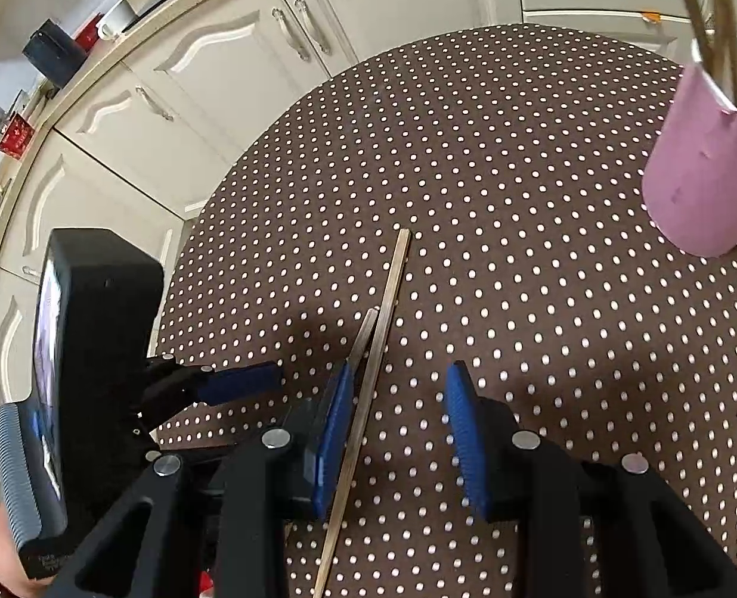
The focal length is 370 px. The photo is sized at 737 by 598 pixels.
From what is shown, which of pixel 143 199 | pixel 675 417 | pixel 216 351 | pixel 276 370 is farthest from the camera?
pixel 143 199

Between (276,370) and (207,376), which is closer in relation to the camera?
(207,376)

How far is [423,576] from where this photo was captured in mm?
157

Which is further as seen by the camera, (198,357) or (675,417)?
(198,357)

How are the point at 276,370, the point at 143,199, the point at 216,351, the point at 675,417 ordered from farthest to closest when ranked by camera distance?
the point at 143,199 → the point at 216,351 → the point at 276,370 → the point at 675,417

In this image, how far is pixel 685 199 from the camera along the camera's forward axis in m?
0.129

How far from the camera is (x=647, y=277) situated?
160 millimetres

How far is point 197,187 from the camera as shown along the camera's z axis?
1063 mm

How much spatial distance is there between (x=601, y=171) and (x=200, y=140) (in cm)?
94.7

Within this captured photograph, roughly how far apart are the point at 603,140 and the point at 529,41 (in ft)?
0.405

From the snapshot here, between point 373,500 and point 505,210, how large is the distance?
183 mm

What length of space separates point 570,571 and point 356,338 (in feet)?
0.586

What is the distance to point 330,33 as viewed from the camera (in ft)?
1.802

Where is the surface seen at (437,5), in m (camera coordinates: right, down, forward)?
(0.109, -0.507, 0.477)

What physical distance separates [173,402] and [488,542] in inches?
6.80

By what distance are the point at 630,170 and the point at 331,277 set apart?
0.676ft

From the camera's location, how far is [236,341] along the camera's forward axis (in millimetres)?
245

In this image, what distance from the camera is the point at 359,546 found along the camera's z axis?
17.4cm

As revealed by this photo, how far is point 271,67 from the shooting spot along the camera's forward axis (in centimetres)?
62.7

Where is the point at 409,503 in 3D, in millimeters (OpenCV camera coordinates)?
(20, 109, 173)

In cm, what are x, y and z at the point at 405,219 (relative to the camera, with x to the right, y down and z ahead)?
(2.3, -4.9, 22.4)

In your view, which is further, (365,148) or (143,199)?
(143,199)

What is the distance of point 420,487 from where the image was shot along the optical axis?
175 millimetres
